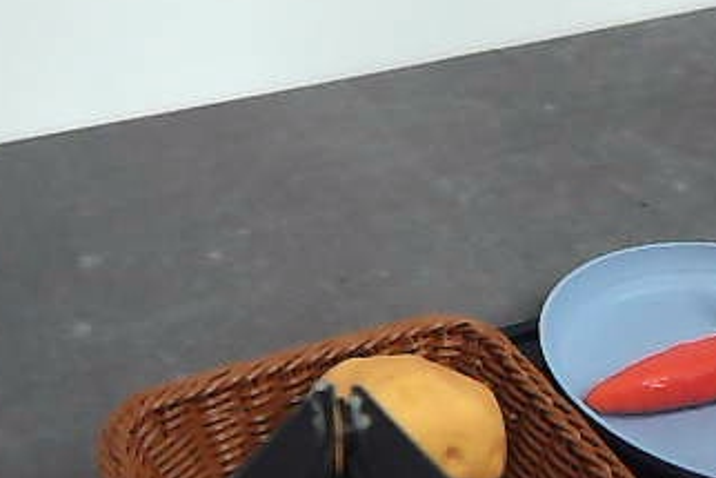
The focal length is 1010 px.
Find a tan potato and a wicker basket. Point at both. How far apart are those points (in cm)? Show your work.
Tan potato: at (448, 414), depth ≈ 43.3 cm
Wicker basket: at (172, 443), depth ≈ 45.3 cm
Gap in the image plane ≈ 12.3 cm
Depth gap = 45.3 − 43.3 = 2.0 cm
Distance = √(gap in the image plane² + depth gap²) = √(12.3² + 2.0²) = 12.5 cm
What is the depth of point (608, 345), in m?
0.561
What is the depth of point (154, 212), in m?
0.703
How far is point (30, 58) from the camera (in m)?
0.780
